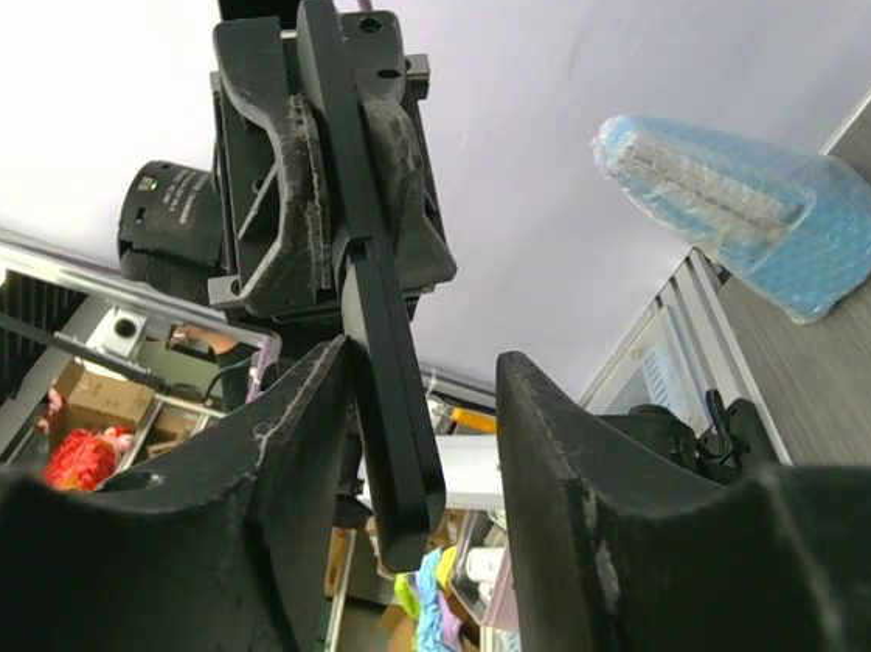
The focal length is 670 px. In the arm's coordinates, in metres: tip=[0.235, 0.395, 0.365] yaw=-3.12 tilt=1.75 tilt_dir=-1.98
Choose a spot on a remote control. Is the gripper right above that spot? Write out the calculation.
Remote control: at (371, 295)
Spot straight below the gripper: right of the picture
Offset right in the picture ~ 0.013 m, after correcting for the viewing angle (in raw pixels, the point is left of the landing spot)
Offset up in the picture ~ -0.007 m
Picture right, in the arm's axes = (cos(yaw), sin(yaw)) = (cos(-3.12), sin(-3.12)) = (-1.000, -0.022)
Picture up, in the arm's axes = (-sin(yaw), cos(yaw)) = (0.022, -1.000)
Move = offset right * picture right + offset up * picture up = 0.013 * (-1.000, -0.022) + (-0.007) * (0.022, -1.000) = (-0.013, 0.007) m
New position = tip + move = (0.235, 0.395) + (-0.013, 0.007) = (0.222, 0.402) m
Distance to move = sqrt((-0.013)**2 + 0.007**2) = 0.015 m
Lined up (within 0.02 m)? 0.015 < 0.02, so yes
